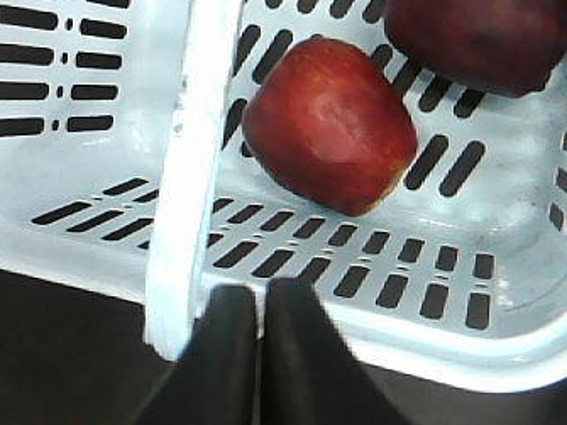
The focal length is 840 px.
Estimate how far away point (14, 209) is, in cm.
34.6
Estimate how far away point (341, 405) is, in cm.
8.4
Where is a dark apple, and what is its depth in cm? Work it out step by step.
Pixel: (325, 124)
Edge pixels: (268, 74), (397, 181)
Size in the image = √((397 - 268)² + (181 - 74)²) = 168 px
Real size ≈ 7.5 cm
Depth = focal length × real size / size in the image = 840 × 7.5 / 168 = 37.5 cm
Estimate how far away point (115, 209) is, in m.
0.384
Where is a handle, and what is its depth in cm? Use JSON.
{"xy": [171, 302], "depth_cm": 14.3}
